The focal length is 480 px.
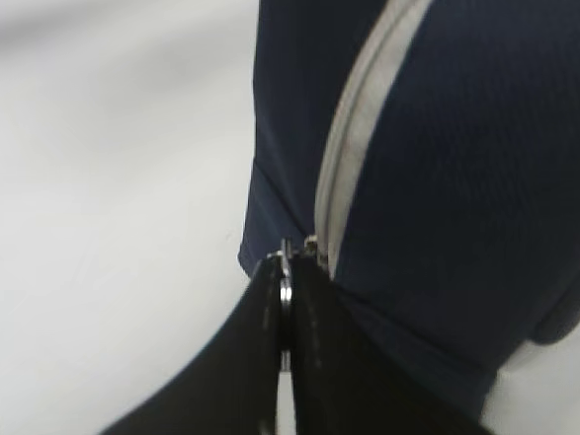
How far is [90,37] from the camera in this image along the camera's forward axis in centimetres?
40.2

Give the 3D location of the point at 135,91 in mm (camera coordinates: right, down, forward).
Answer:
(-114, -94, 357)

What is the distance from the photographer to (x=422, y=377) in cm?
13.6

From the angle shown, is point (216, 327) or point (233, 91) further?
point (233, 91)

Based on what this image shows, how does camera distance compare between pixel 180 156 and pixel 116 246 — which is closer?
pixel 116 246

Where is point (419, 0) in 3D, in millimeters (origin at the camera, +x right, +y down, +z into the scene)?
(24, -40, 87)

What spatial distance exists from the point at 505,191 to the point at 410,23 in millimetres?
36

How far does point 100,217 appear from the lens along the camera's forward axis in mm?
279

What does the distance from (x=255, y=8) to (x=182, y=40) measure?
0.086 m

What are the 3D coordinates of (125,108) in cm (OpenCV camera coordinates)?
(-11.7, -7.8, 34.4)

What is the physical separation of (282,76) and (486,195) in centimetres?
6.2

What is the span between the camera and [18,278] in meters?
0.252

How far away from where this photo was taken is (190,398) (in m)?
0.067

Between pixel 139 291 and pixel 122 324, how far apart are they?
0.018 m

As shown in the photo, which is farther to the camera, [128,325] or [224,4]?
[224,4]

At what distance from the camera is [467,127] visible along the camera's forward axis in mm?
89

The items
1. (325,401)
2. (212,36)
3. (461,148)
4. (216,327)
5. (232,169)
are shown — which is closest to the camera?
(325,401)

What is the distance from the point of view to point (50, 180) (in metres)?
0.296

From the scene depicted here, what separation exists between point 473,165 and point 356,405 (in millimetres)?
51

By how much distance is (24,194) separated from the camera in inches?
11.35

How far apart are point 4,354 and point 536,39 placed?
0.243 metres

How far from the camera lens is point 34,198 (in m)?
0.286

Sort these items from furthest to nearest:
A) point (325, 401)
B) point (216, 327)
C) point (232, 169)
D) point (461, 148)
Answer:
point (232, 169)
point (216, 327)
point (461, 148)
point (325, 401)
